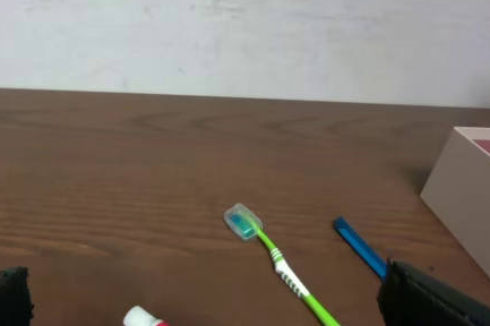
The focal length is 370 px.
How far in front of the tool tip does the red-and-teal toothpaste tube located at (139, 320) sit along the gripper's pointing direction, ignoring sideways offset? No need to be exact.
Around 0.10 m to go.
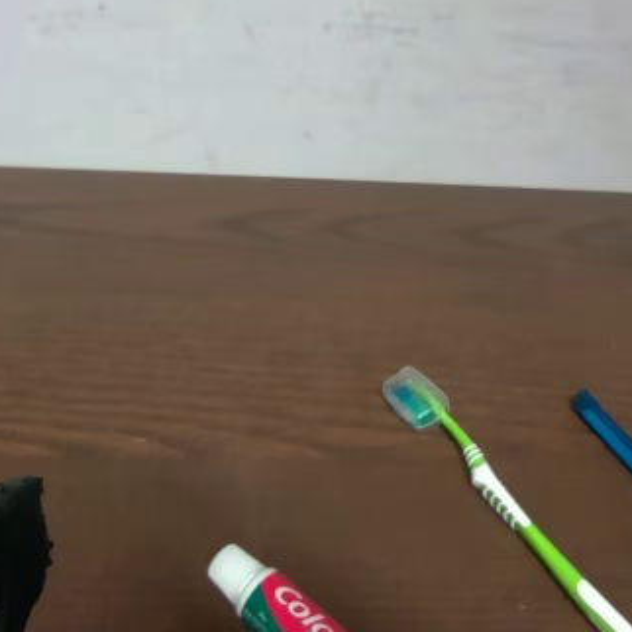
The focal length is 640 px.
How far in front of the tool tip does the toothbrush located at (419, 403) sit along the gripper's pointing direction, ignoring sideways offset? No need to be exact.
Around 0.21 m to go.
